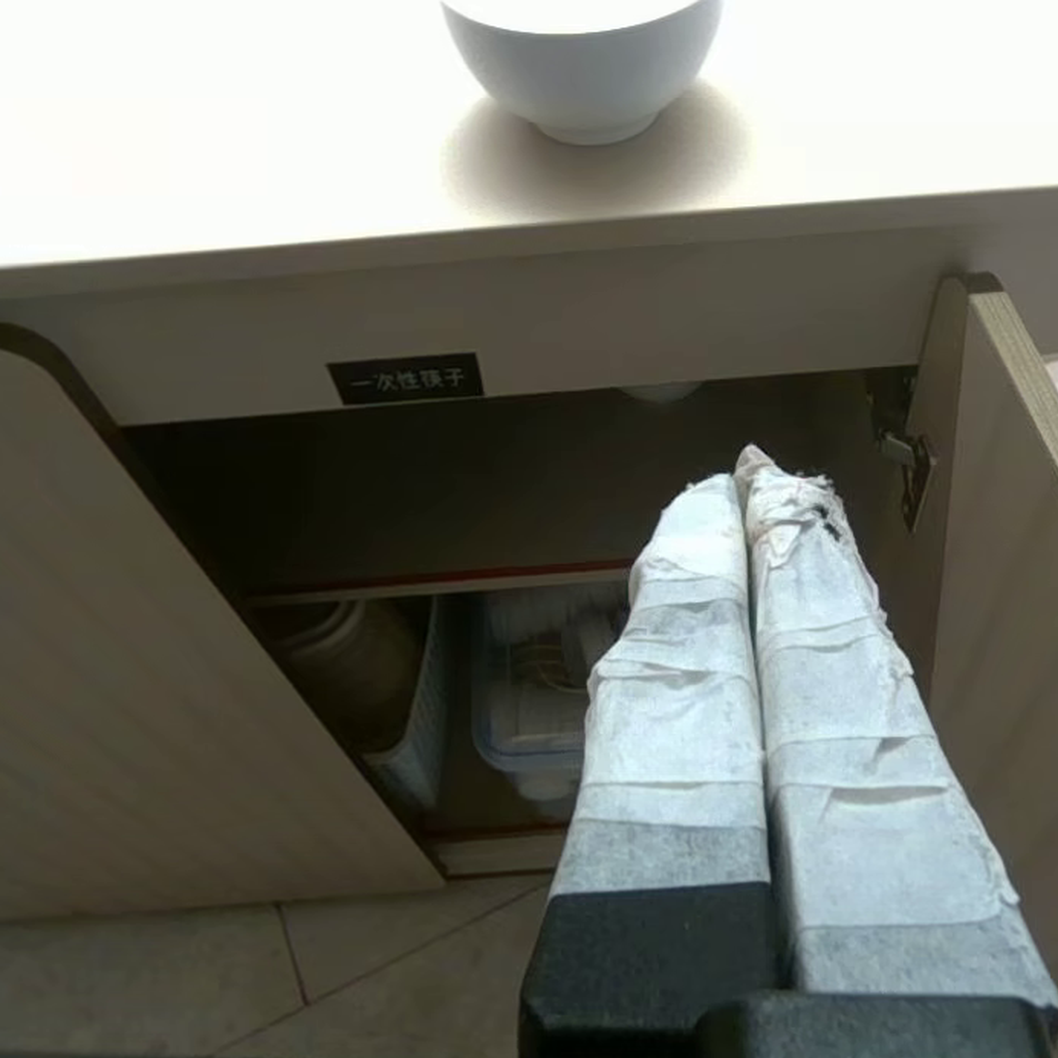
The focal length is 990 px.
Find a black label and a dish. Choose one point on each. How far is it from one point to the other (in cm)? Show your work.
Black label: at (402, 378), depth ~ 45.1 cm
Dish: at (584, 61), depth ~ 33.9 cm
Gap in the image plane ~ 12.9 cm
Depth gap = 45.1 - 33.9 = 11.2 cm
Straight-line distance = sqrt(gap in the image plane**2 + depth gap**2) = sqrt(12.9**2 + 11.2**2) = 17.1 cm
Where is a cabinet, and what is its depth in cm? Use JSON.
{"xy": [415, 506], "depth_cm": 82.6}
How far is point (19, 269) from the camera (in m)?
0.366
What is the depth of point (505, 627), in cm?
97.3
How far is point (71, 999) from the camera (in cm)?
109.5
